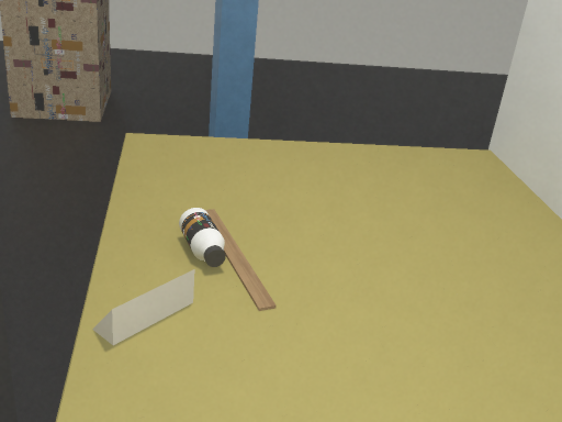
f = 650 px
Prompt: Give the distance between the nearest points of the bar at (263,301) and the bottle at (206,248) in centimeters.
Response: 1.1

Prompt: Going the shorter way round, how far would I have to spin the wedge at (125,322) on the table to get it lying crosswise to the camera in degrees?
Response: 49

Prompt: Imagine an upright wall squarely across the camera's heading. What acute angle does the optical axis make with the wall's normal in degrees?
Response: 28

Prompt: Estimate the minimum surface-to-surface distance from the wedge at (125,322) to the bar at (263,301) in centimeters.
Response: 8.1

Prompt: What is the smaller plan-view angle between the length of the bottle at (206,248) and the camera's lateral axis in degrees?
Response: 67

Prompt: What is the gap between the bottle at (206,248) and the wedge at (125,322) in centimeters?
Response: 6.2

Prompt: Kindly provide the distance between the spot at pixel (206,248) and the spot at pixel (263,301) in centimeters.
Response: 12.1

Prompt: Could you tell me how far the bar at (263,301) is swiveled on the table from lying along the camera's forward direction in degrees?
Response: 25

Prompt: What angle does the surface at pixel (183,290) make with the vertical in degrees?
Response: 0

